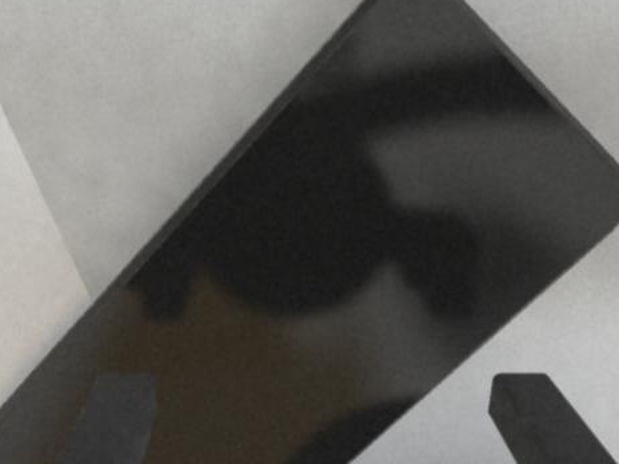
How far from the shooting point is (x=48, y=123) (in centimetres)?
11.5

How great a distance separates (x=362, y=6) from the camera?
0.348 ft

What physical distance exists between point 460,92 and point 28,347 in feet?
0.354

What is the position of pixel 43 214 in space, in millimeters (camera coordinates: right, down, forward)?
(-57, -4, 121)

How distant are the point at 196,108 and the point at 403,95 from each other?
0.040 m

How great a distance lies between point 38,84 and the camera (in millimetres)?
112

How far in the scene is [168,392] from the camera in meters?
0.127

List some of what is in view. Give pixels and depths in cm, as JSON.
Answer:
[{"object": "phone", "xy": [331, 267], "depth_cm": 12.0}]

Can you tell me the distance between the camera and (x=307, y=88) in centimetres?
10.8

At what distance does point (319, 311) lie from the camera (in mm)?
123

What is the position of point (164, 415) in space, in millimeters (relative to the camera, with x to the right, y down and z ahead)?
(-32, 41, 129)

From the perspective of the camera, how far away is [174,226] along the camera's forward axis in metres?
0.115

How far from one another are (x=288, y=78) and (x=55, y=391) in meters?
0.083

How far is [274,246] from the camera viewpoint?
118mm
